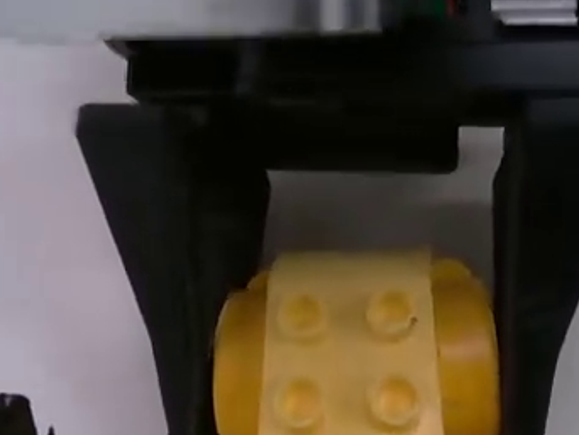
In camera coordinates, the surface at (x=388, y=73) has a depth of 113 millimetres.
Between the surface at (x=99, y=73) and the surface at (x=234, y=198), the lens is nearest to the surface at (x=234, y=198).
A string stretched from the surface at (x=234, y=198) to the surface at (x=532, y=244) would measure 68 millimetres.
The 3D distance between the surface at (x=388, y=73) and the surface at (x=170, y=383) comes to 77 millimetres.
